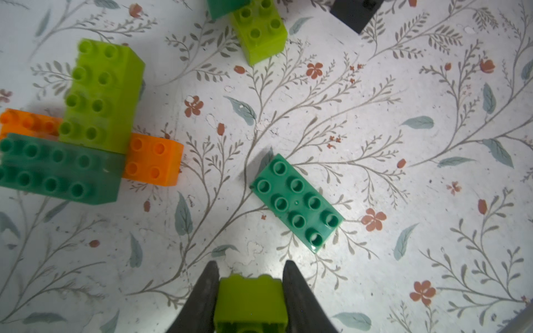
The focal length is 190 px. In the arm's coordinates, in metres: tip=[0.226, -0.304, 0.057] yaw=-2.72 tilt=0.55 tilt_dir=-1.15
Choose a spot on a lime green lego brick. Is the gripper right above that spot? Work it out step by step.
Lime green lego brick: at (102, 97)
Going straight down, the gripper lands at: (253, 270)
Gap right in the image ≈ -0.093 m
Gap up in the image ≈ 0.092 m
Image right, in the arm's axes = (cos(yaw), sin(yaw)) = (cos(-2.72), sin(-2.72)) = (-0.912, -0.409)
Image up, in the arm's axes = (-sin(yaw), cos(yaw)) = (0.409, -0.912)
Move = gap right * image right + gap up * image up = -0.093 * (-0.912, -0.409) + 0.092 * (0.409, -0.912) = (0.122, -0.046) m
Target = tip + move = (0.226, -0.304) + (0.122, -0.046) = (0.348, -0.350) m
Distance to move = sqrt(0.122^2 + (-0.046)^2) = 0.130 m
Lined up (within 0.02 m)? 0.130 >= 0.02, so no
